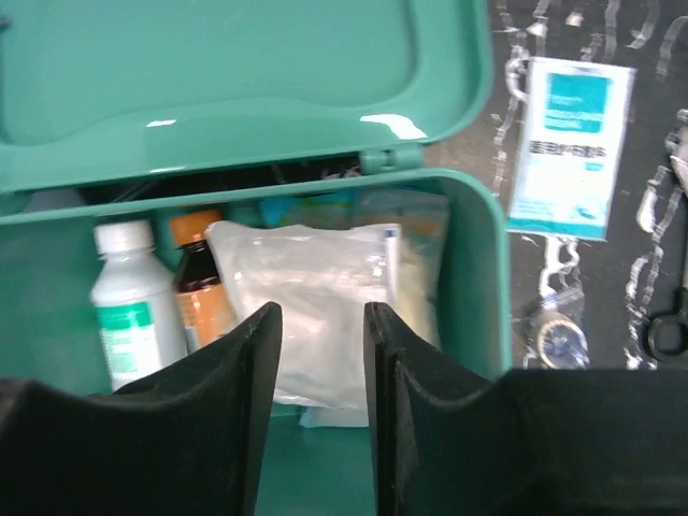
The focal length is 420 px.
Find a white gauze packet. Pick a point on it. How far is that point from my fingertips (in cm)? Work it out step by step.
Where the fingertips would meet: pixel (321, 309), depth ≈ 14.9 cm
White gauze packet: pixel (312, 274), depth ≈ 20.7 cm
Ahead = object depth − fingertip depth = 20.7 − 14.9 = 5.8 cm
Right of the fingertips ≈ -0.8 cm
Down from the fingertips ≈ -1.1 cm
Distance = √(ahead² + right² + down²) = √(5.8² + (-0.8)² + (-1.1)²) = 6.0 cm
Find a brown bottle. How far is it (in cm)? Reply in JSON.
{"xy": [197, 289], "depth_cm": 22.8}
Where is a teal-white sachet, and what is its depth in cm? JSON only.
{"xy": [570, 146], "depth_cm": 24.7}
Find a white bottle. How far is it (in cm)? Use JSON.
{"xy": [130, 311], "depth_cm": 23.2}
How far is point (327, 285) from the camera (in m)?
0.208
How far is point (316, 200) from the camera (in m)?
0.233
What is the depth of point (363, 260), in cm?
20.3
